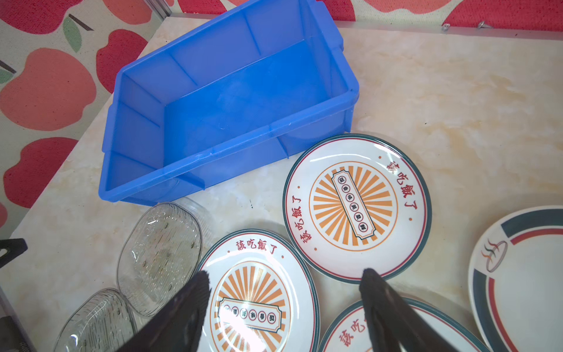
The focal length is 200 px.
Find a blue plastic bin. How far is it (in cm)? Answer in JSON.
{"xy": [247, 91], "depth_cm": 38.0}
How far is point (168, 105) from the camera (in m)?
0.433
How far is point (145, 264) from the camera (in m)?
0.324
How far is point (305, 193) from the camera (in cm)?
28.6
